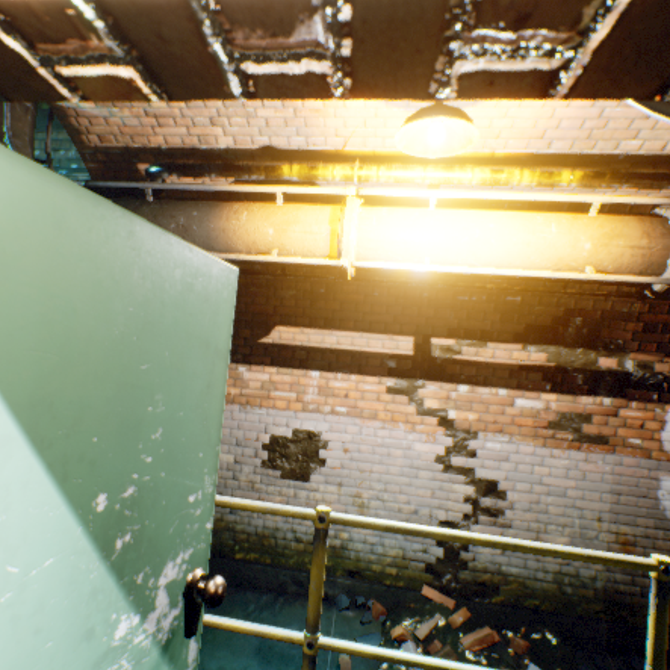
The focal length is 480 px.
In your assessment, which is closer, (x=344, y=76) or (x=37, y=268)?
(x=344, y=76)

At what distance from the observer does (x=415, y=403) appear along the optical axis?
5.06 meters

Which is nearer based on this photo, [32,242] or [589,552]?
[32,242]

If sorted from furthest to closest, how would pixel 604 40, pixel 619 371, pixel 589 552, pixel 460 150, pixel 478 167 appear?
pixel 619 371, pixel 478 167, pixel 460 150, pixel 589 552, pixel 604 40

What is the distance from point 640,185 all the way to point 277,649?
478 centimetres

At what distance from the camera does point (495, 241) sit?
331cm

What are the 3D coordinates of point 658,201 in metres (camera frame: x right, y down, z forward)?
(1.96, -0.81, 3.22)

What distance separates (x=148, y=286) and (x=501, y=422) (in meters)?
4.53

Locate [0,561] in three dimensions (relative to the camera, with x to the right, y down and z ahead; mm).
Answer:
(-580, 395, 771)

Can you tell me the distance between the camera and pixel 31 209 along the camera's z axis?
80 centimetres

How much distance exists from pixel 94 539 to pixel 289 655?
13.5 ft

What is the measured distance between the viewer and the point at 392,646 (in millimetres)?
4451

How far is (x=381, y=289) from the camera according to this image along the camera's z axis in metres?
4.95

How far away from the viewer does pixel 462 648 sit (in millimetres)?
4455

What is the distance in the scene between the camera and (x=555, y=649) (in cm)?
452

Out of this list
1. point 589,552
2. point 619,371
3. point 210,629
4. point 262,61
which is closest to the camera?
point 262,61

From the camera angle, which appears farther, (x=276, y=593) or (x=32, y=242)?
(x=276, y=593)

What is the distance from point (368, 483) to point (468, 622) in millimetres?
1556

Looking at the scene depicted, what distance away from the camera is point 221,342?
4.90 feet

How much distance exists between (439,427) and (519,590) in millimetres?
1741

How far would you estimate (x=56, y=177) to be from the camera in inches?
33.5

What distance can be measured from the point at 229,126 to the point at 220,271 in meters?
2.98

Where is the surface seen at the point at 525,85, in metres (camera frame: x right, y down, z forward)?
(0.20, -0.26, 0.55)
